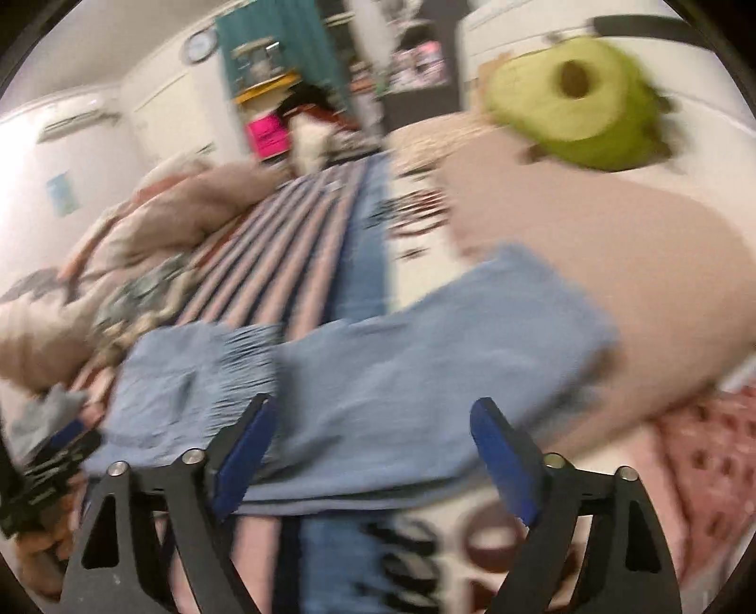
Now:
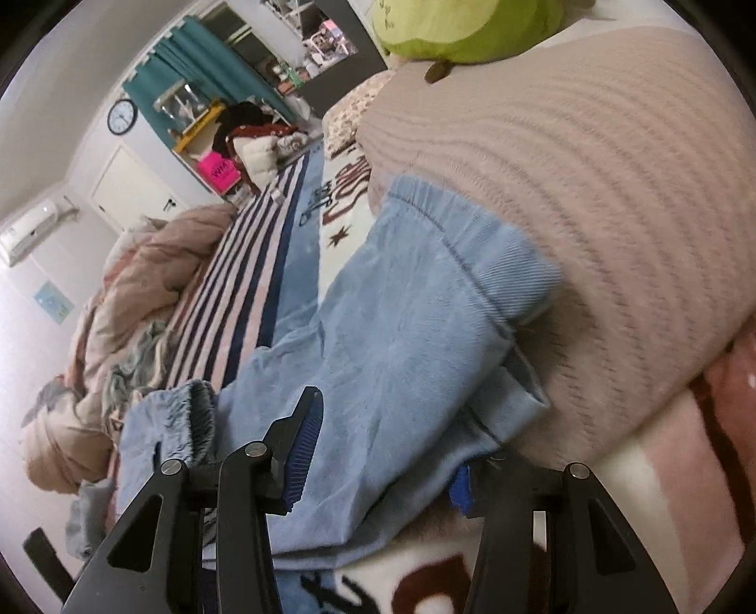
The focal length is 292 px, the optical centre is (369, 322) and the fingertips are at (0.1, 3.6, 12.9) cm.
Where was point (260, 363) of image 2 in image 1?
[348, 333]
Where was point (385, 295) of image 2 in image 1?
[487, 317]
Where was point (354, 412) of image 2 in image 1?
[443, 391]
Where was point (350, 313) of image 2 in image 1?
[448, 320]
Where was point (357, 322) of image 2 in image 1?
[454, 328]
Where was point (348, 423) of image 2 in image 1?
[436, 397]
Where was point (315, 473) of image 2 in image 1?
[398, 431]
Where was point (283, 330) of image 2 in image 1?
[356, 312]
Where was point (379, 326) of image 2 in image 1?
[476, 338]
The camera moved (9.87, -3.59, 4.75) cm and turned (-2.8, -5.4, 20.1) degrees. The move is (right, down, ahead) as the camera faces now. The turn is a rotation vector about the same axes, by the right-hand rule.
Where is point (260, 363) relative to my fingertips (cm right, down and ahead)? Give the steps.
In image 1: (348, 333)
Lens distortion: small
Corrected for the turn = (348, 333) rotated by (2.8, 5.4, -20.1) degrees = (378, 321)
Parallax in x = 378 - 260 = 118 px
Pixels from centre = 378 - 369 = 9 px
Depth = (focal length × move right - pixels from centre × move ahead) / parallax = (292 × 9.87 - 9 × 4.75) / 118 = (2882.04 - 42.75) / 118 = 2839.29 / 118 = 24.1 cm
Right of the camera ≈ -9.6 cm
Down from the camera ≈ 3.7 cm
From the fingertips = (right, down, depth) - fingertips = (-9.6, 3.7, 24.1) - (0.1, 3.6, 12.9) = (-9.7, 0.1, 11.2) cm
Between the fingers? no
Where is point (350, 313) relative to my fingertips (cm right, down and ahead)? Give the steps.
In image 1: (448, 320)
Lens distortion: small
Corrected for the turn = (448, 320) rotated by (2.8, 5.4, -20.1) degrees = (470, 273)
Parallax in x = 470 - 350 = 120 px
Pixels from centre = 470 - 369 = 101 px
Depth = (focal length × move right - pixels from centre × move ahead) / parallax = (292 × 9.87 - 101 × 4.75) / 120 = (2882.04 - 479.75) / 120 = 2402.29 / 120 = 20.0 cm
Right of the camera = (x - centre x) × depth / focal length = (350 - 369) × 20.0 / 292 = -1.3 cm
Down from the camera = (y - centre y) × depth / focal length = (313 - 322) × 20.0 / 292 = -0.6 cm
From the fingertips = (right, down, depth) - fingertips = (-1.3, -0.6, 20.0) - (0.1, 3.6, 12.9) = (-1.4, -4.2, 7.1) cm
Between the fingers? no
